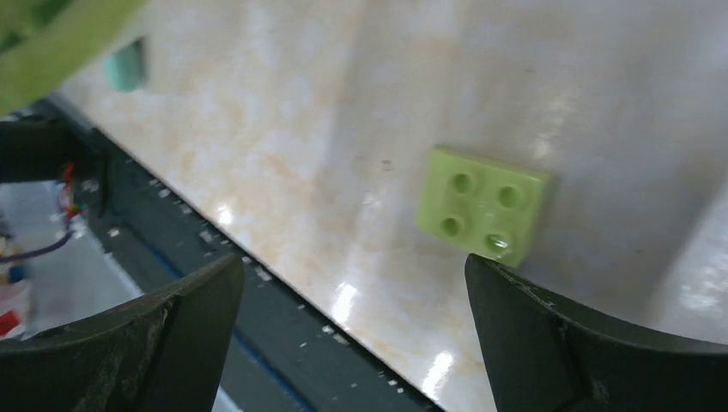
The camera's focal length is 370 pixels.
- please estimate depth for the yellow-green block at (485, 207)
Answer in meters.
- Estimated at 0.132 m.
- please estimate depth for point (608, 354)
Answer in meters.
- Estimated at 0.065 m.
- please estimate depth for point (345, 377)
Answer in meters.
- Estimated at 0.205 m.
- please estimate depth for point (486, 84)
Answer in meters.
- Estimated at 0.139 m.
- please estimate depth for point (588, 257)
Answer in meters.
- Estimated at 0.128 m.
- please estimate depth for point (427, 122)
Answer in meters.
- Estimated at 0.155 m.
